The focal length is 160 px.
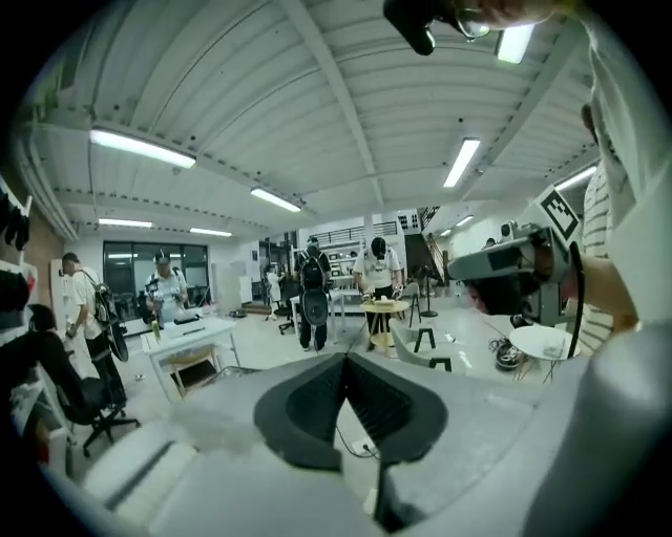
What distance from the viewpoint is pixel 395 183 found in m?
2.786

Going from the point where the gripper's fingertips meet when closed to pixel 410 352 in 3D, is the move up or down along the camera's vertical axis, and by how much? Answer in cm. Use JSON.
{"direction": "down", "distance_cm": 43.4}

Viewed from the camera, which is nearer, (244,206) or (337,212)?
(244,206)

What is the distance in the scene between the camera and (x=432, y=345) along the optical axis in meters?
1.168

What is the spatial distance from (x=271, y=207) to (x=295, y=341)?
3.005 m

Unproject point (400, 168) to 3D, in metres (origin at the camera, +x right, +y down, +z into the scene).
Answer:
(1.054, -1.763, 2.313)

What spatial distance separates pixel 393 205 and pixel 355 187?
44.88 inches

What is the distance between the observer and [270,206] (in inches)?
133.11

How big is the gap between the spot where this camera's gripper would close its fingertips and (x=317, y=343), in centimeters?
227.3

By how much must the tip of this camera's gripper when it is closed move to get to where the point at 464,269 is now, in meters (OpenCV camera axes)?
(0.133, -0.057, 0.040)

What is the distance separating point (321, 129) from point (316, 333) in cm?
261.4

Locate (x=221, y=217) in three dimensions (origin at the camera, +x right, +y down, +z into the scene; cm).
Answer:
(-303.3, -140.8, 344.3)

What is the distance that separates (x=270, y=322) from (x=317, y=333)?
2188mm

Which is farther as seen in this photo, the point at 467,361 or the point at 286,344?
the point at 286,344

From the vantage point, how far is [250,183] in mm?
2210

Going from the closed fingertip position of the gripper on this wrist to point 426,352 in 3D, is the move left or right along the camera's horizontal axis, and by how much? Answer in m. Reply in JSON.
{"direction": "right", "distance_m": 0.715}

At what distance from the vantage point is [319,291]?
2.020 metres

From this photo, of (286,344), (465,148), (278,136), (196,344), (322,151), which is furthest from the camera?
(286,344)

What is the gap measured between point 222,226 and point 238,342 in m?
3.024

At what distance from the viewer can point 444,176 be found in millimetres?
2422

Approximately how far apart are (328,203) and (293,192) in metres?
0.979

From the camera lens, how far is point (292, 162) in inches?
79.82

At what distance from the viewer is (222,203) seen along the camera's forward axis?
280.9cm

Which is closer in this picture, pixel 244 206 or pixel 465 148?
pixel 465 148

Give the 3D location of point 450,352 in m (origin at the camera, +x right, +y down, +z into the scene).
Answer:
(1.383, 1.000, 1.586)

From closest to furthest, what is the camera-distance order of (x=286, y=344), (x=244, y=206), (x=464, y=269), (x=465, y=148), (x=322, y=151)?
(x=464, y=269)
(x=465, y=148)
(x=322, y=151)
(x=286, y=344)
(x=244, y=206)

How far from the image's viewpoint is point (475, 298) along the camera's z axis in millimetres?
175
